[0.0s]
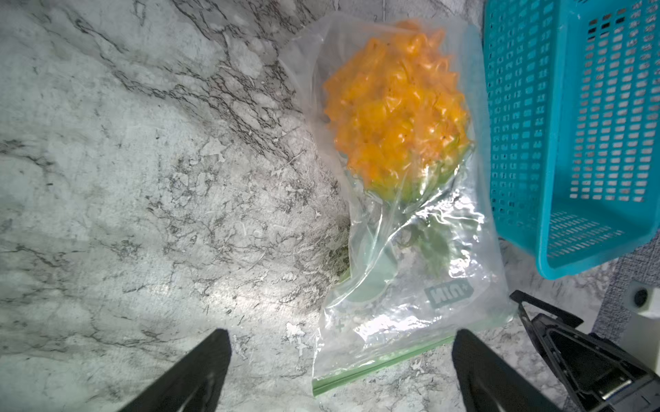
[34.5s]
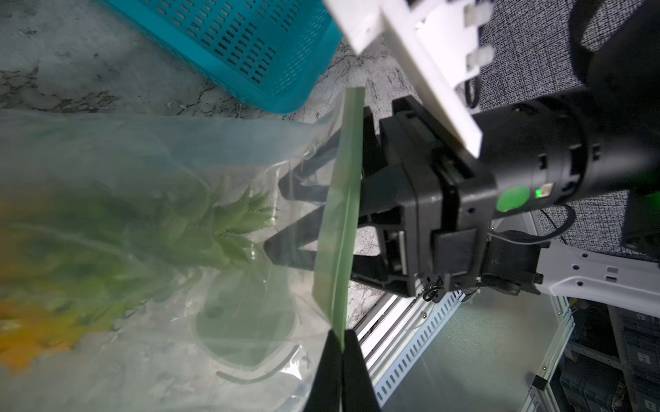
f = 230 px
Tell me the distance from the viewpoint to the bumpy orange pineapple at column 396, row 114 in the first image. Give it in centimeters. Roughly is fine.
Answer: 16
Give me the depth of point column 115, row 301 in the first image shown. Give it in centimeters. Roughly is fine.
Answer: 21
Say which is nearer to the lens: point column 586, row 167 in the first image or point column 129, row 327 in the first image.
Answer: point column 129, row 327 in the first image
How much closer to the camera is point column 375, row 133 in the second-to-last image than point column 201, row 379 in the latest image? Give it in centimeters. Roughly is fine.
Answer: 9
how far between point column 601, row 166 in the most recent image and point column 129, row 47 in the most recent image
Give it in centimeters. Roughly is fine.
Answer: 38
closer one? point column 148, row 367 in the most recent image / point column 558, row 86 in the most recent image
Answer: point column 148, row 367 in the most recent image
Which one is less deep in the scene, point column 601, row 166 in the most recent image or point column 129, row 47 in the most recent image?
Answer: point column 601, row 166 in the most recent image
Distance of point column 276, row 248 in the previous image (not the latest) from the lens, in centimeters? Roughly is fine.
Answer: 25
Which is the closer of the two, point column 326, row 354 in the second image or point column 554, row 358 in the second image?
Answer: point column 326, row 354 in the second image
